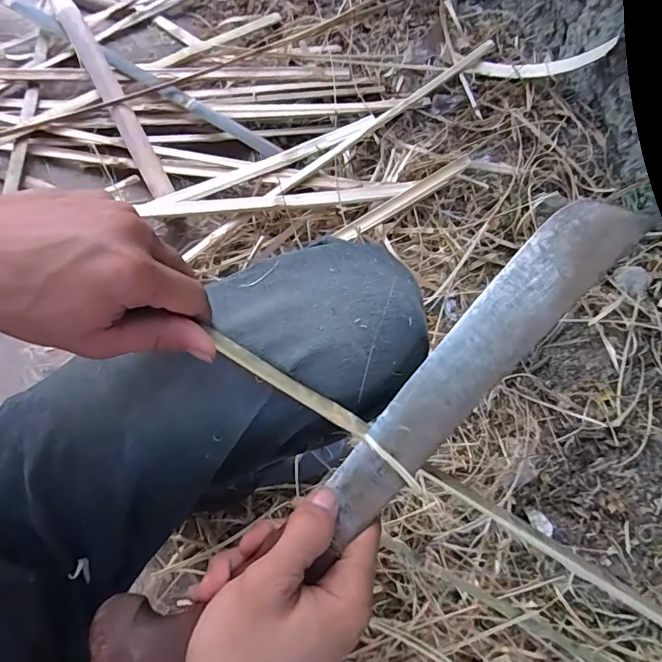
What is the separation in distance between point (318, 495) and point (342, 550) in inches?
1.26

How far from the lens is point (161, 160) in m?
0.91

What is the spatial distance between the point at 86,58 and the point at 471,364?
3.316ft

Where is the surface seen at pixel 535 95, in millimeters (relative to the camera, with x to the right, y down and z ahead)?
(386, -443, 873)

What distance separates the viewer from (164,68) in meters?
0.96

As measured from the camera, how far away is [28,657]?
31.0 centimetres

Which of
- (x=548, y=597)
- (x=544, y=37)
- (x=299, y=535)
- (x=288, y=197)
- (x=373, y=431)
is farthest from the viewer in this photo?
(x=544, y=37)

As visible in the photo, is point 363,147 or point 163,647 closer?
point 163,647

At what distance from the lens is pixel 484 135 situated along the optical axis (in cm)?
86.4

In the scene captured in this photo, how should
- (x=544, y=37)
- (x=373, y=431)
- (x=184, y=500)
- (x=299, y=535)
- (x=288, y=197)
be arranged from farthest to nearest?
(x=544, y=37) → (x=288, y=197) → (x=184, y=500) → (x=373, y=431) → (x=299, y=535)

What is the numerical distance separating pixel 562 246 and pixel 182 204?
27.27 inches

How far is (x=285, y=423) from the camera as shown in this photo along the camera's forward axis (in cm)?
29.2

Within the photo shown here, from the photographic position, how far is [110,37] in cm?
102.2

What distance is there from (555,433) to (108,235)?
0.72m

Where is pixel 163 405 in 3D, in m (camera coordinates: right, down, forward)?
(-0.105, 0.047, 0.289)

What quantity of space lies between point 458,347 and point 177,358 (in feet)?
0.56

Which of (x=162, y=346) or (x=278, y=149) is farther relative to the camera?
(x=278, y=149)

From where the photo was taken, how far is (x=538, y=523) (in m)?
0.69

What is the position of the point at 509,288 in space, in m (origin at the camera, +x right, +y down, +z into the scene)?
(0.108, -0.026, 0.282)

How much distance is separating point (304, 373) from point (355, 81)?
2.848 feet

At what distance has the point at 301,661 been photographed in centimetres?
21.4

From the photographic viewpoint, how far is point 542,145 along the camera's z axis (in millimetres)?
839

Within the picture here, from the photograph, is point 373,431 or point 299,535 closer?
point 299,535
